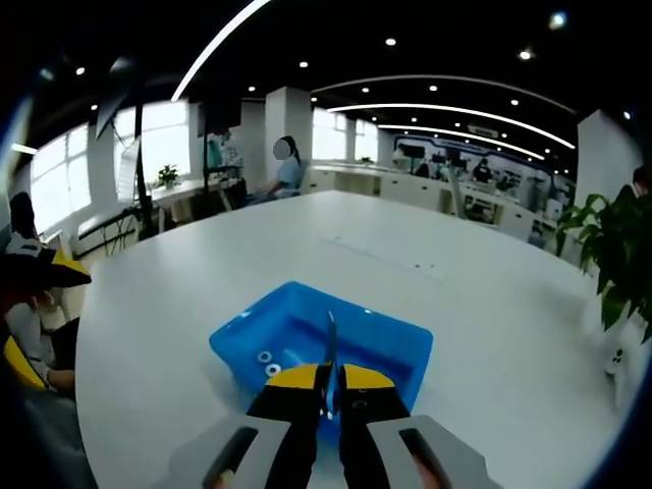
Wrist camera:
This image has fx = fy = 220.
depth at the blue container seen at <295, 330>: 24 cm
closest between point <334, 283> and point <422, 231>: point <334, 283>
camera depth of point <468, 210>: 364 cm
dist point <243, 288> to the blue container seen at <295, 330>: 13 cm
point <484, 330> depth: 23 cm
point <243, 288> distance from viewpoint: 32 cm
